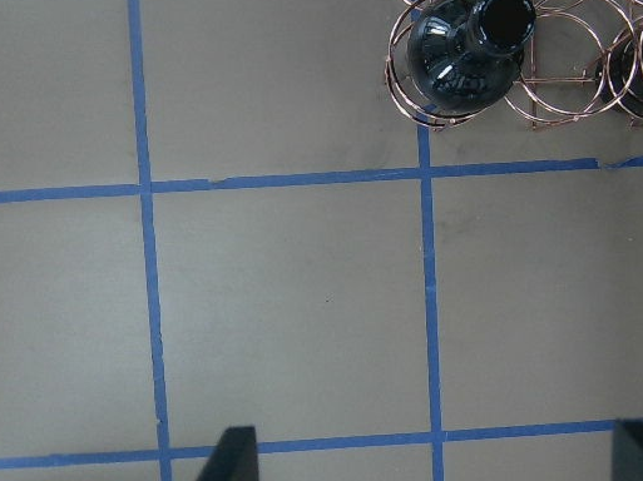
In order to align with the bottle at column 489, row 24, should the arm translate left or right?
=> right
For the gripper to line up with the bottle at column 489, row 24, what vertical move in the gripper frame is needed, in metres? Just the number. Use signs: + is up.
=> +0.133
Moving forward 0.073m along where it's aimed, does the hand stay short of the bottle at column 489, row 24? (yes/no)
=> Yes.
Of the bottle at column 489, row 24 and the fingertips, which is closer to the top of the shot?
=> The bottle at column 489, row 24.
